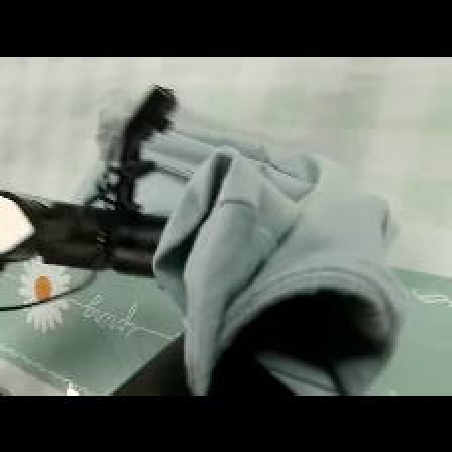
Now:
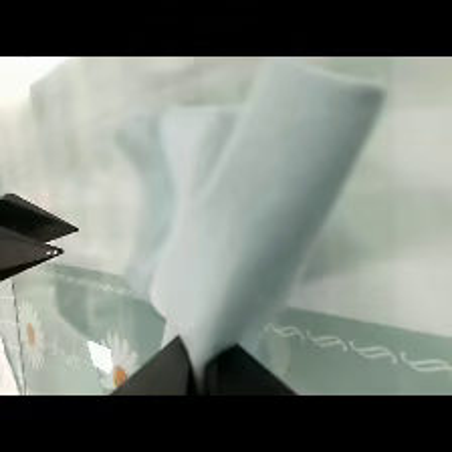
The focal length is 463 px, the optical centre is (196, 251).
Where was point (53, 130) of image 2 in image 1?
[24, 73]
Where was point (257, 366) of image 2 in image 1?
on the gripper
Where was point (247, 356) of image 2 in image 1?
on the gripper
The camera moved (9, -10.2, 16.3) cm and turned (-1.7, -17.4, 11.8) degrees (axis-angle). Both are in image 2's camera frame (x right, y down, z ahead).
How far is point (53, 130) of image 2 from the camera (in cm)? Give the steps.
In image 1: (24, 73)
Lens distortion: small
Without the rotation = (24, 73) rotated by (1.7, 17.4, -11.8) degrees = (139, 93)
Disparity in x = 139 − 53 = 86 px
Pixels from centre = 139 − 196 = -57 px
Depth = (focal length × move right − pixels from centre × move ahead) / disparity = (463 × 9 − (-57) × 16.3) / 86 = (4167 − (-929.1)) / 86 = 5096.1 / 86 = 59.3 cm
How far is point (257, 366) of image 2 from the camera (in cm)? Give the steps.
In image 1: it moves with the camera, so can't triangulate
Depth ≈ 15.2 cm
